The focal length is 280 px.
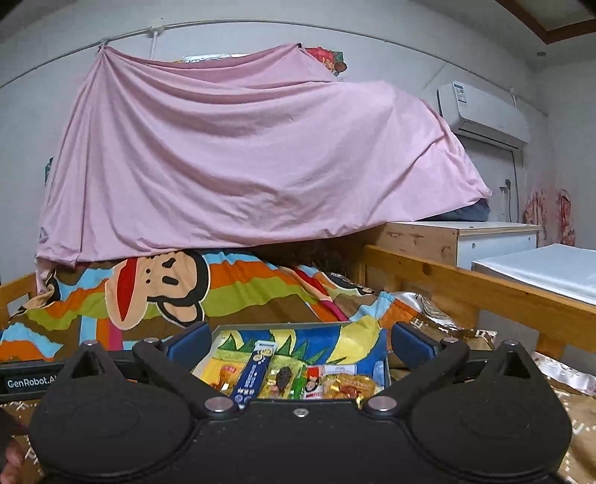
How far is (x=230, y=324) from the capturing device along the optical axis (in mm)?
589

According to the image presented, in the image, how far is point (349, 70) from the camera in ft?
3.72

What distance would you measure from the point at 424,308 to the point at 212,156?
703mm

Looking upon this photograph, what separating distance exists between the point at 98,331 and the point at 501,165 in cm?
222.5

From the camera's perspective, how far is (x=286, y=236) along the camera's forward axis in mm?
770

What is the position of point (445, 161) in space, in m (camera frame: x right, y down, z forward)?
(0.433, -0.286, 0.721)

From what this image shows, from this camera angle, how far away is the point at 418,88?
1.24 metres

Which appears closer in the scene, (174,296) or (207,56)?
(174,296)

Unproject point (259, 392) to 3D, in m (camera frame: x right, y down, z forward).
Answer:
(-0.066, 0.210, 0.393)

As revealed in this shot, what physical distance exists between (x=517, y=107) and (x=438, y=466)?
2.56 m

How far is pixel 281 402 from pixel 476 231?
0.59 m

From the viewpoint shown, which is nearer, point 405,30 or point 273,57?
point 273,57

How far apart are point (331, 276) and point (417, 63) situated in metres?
1.39

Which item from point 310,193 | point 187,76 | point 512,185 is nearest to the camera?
point 310,193

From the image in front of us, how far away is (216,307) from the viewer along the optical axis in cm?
63.5

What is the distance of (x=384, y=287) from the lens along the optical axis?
2.388ft

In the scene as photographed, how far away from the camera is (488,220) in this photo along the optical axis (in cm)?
72.6

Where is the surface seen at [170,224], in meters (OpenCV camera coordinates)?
(-0.397, -0.099, 0.774)

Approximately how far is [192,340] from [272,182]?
67.8 centimetres

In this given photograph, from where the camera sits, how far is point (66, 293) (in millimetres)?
626

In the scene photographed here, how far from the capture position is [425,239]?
0.58 metres

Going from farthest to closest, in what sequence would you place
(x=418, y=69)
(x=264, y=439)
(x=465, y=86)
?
(x=418, y=69) > (x=465, y=86) > (x=264, y=439)
